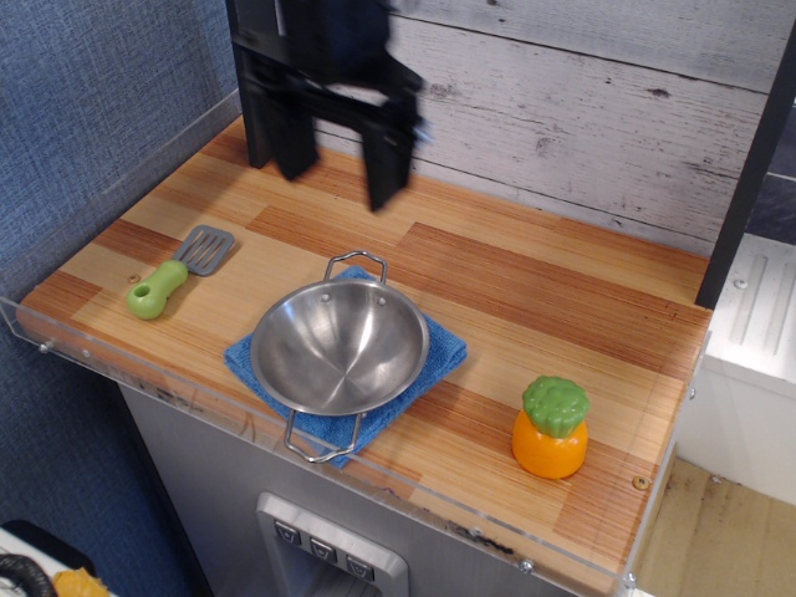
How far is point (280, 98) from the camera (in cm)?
36.8
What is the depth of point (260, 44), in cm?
36.8
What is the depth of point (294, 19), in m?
0.326
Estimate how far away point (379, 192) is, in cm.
35.8
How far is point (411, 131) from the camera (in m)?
0.335
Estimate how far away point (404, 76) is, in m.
0.330
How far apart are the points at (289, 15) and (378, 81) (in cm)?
4.8
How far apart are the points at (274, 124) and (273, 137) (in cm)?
0.8
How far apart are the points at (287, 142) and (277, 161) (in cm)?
1.2
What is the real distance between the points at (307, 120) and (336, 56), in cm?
6.6
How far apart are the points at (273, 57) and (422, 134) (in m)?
0.082
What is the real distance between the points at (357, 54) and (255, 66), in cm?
6.1
